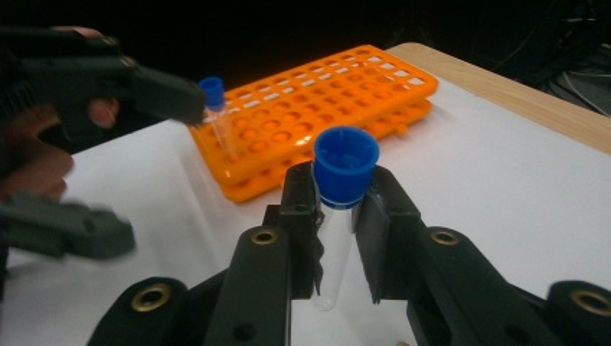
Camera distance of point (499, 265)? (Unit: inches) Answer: 8.8 inches
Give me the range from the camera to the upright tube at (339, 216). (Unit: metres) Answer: 0.079 metres
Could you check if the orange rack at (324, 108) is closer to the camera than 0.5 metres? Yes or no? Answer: yes
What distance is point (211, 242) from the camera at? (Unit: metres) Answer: 0.260 metres
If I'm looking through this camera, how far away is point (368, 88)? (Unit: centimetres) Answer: 32.9 centimetres
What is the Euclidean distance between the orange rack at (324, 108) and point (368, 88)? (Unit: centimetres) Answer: 6.3 centimetres
